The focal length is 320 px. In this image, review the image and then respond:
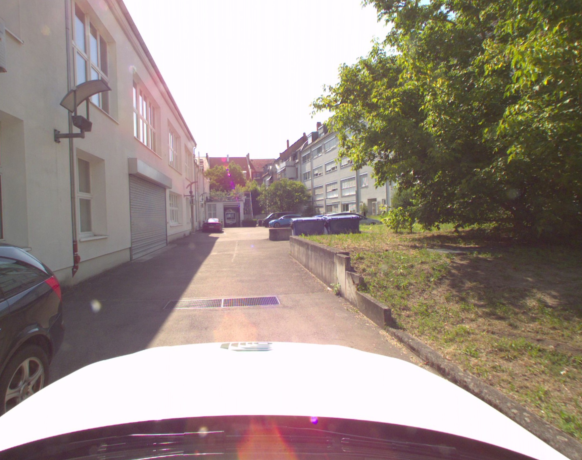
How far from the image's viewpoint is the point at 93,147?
8.07 m

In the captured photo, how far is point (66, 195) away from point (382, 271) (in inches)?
261

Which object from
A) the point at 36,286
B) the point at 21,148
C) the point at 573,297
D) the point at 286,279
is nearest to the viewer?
the point at 36,286

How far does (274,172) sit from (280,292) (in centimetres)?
7176

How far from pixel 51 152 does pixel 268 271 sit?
5844 mm

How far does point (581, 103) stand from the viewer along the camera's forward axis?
4.56 metres

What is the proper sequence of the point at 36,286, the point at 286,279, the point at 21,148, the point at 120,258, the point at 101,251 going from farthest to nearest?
the point at 120,258
the point at 101,251
the point at 286,279
the point at 21,148
the point at 36,286

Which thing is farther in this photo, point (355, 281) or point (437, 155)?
point (437, 155)

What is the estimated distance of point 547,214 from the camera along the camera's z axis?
20.9 ft

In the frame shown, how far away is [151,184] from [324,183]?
1503 inches

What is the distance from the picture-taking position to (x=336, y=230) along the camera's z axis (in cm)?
1227

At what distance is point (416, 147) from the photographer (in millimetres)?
7351

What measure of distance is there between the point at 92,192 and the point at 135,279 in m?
3.13

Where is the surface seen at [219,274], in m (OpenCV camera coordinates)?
(-1.98, 1.18, 8.53)

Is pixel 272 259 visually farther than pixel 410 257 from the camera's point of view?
Yes

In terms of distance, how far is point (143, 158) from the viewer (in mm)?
12917

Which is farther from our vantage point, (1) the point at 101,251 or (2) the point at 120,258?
(2) the point at 120,258

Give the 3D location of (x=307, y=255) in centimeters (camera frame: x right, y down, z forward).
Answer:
(38, 69, 892)

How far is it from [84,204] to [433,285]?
913 cm

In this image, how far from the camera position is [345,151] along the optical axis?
9216mm

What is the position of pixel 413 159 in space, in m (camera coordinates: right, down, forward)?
(2.28, -1.33, 6.54)

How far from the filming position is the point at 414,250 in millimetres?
6862

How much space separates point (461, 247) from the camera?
7021 millimetres
